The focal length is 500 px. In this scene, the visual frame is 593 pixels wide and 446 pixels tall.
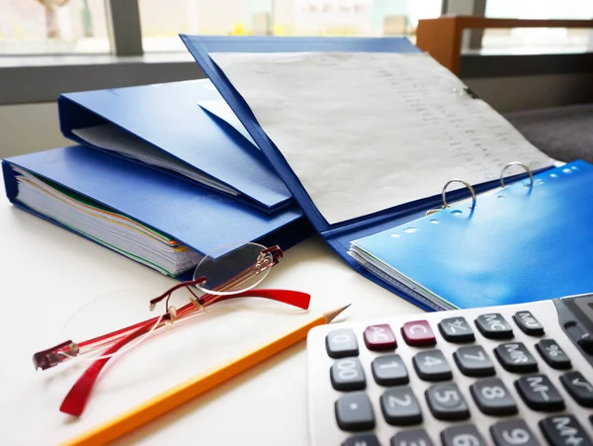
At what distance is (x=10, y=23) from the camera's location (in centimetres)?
101

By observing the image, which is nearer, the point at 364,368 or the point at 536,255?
the point at 364,368

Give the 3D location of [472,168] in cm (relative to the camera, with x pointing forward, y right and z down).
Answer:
(54, 19, -6)

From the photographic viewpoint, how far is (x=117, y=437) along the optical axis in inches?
8.8

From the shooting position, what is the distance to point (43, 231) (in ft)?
1.45

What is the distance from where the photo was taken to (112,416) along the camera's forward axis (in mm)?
234

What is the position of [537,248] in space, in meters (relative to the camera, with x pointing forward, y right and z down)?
(0.38, 0.18, 0.02)

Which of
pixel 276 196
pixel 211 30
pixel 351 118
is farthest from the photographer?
pixel 211 30

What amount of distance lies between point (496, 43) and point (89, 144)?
1528 mm

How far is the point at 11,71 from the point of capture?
792 millimetres

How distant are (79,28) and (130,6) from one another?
149 mm

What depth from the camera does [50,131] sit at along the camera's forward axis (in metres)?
0.84

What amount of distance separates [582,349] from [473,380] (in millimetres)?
63

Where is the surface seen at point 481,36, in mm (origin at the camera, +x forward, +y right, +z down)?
(1555, 573, -578)

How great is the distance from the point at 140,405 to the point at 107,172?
282 millimetres

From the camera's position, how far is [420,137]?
55 centimetres

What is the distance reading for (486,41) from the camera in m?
1.64

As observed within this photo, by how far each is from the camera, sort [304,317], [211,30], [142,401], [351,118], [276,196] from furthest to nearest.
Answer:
[211,30]
[351,118]
[276,196]
[304,317]
[142,401]

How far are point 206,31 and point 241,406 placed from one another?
1.15m

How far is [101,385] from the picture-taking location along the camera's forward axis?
0.26 metres

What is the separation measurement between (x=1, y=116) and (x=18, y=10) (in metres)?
0.35

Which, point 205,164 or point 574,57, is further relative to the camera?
point 574,57

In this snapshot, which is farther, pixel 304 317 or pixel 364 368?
pixel 304 317
